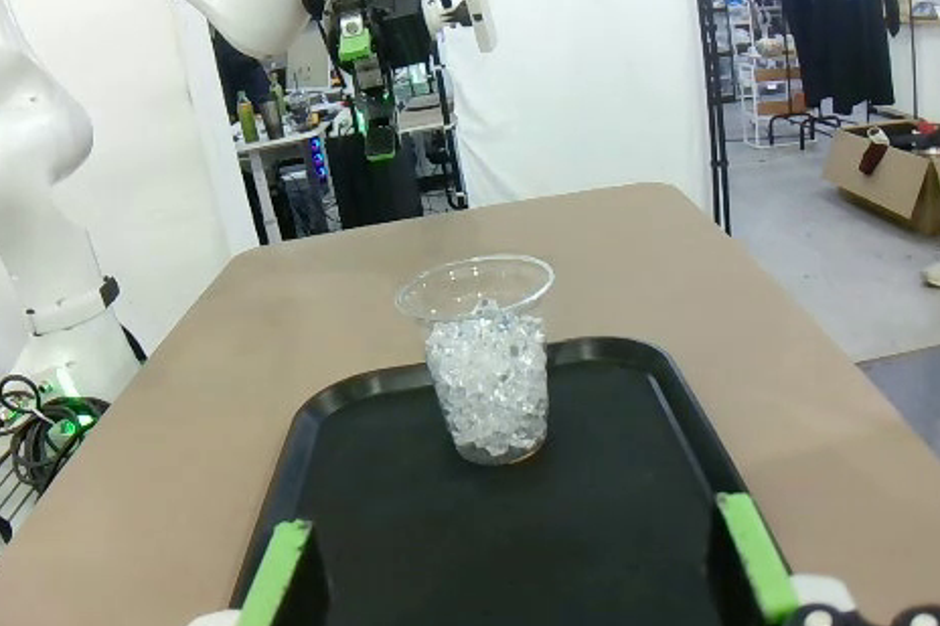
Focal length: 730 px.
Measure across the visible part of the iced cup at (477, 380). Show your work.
Real size ≈ 12.7 cm
Opposite edges: (477, 258), (477, 462)
Size in pixels = 462 - 258 = 204 px
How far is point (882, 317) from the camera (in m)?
2.261
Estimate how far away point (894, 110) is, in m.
3.910
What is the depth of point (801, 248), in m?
2.947
